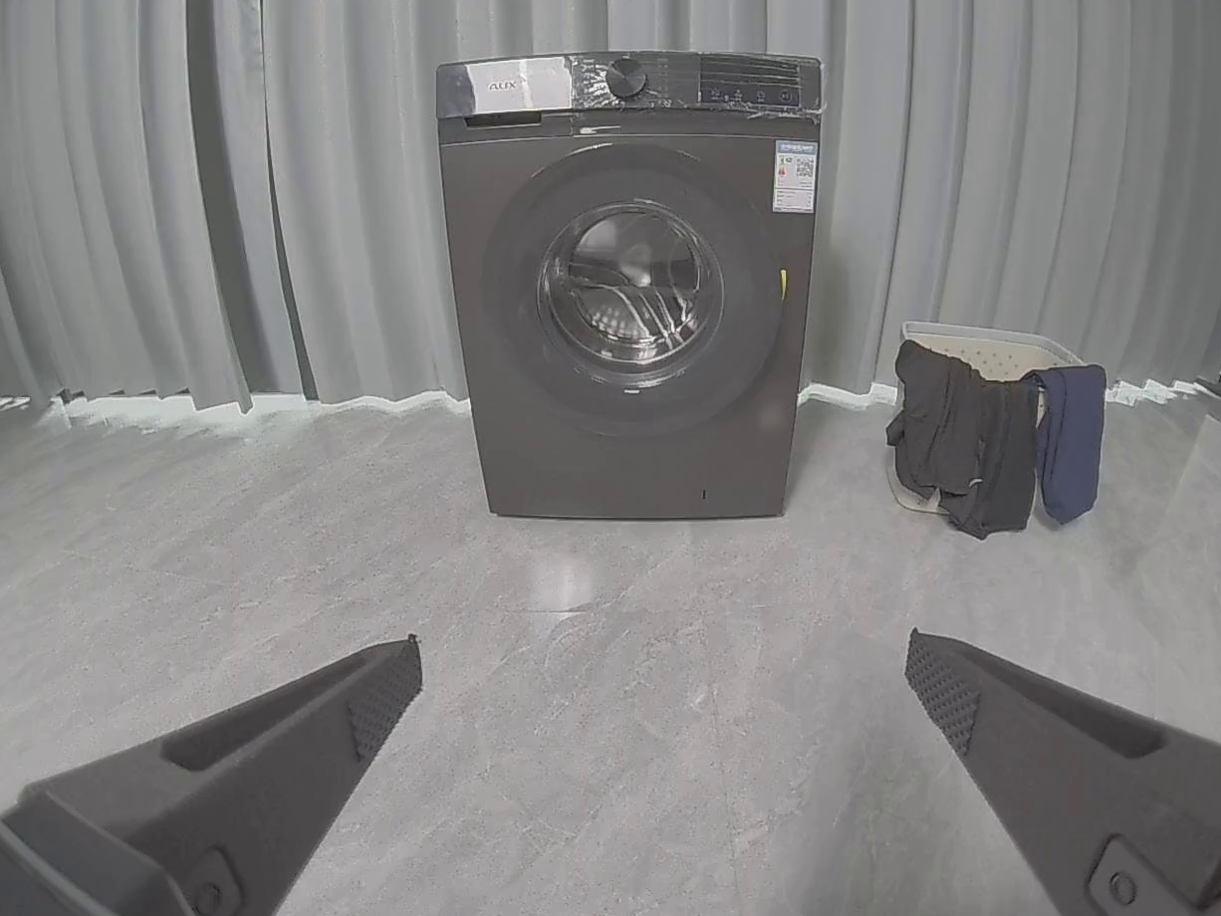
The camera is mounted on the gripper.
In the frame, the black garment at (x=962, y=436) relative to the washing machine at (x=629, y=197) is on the right.
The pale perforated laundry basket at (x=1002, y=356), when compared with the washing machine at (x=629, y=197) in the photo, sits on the right.
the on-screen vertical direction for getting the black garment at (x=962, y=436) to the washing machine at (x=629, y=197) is up
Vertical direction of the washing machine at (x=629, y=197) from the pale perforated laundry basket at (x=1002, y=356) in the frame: up
